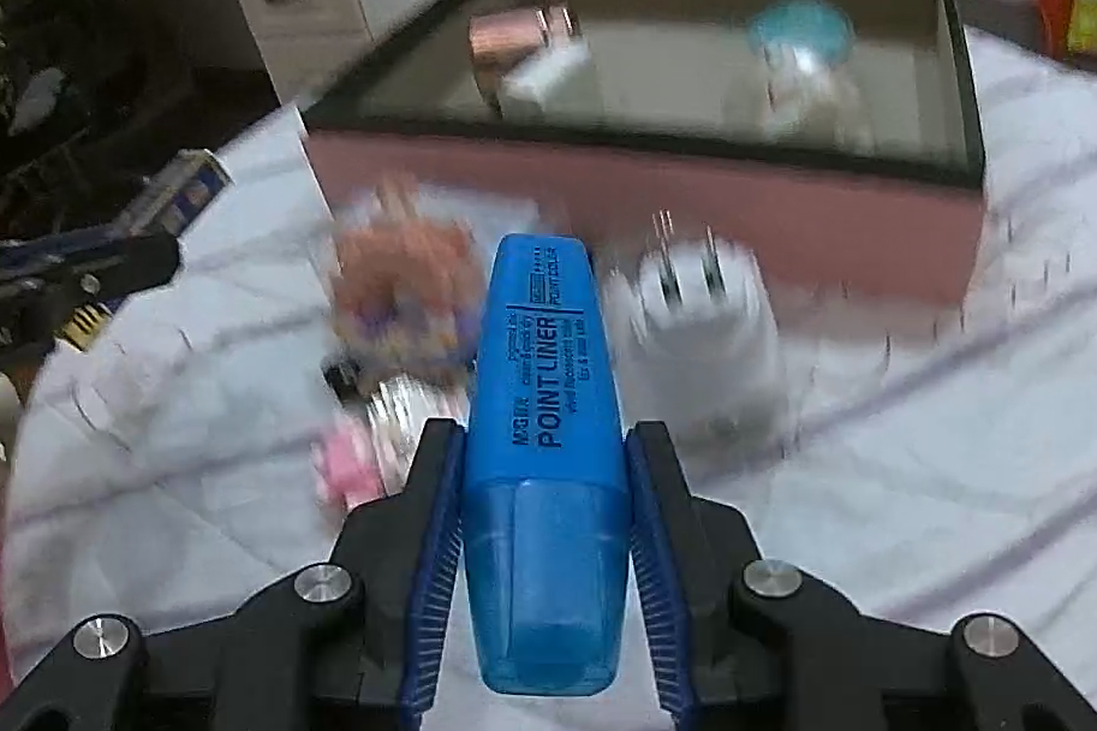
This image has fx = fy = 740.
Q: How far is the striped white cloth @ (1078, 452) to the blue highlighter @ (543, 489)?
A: approximately 18.8cm
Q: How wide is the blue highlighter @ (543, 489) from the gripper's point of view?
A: approximately 2.3cm
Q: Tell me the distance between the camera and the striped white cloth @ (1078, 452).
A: approximately 18.1cm
